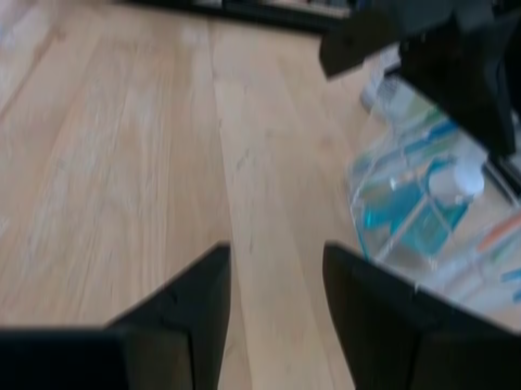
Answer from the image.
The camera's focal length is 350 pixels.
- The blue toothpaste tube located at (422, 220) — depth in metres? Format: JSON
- {"answer_m": 0.225}
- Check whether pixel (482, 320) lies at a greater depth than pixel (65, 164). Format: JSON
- {"answer": false}
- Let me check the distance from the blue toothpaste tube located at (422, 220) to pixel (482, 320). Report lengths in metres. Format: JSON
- {"answer_m": 0.173}
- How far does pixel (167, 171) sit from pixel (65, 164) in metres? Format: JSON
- {"answer_m": 0.078}
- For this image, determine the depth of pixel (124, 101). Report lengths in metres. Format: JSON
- {"answer_m": 0.342}
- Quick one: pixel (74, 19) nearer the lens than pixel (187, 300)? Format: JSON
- {"answer": false}
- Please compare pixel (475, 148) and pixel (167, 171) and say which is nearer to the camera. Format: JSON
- {"answer": "pixel (475, 148)"}
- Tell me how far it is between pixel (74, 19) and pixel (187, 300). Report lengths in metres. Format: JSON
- {"answer_m": 0.514}
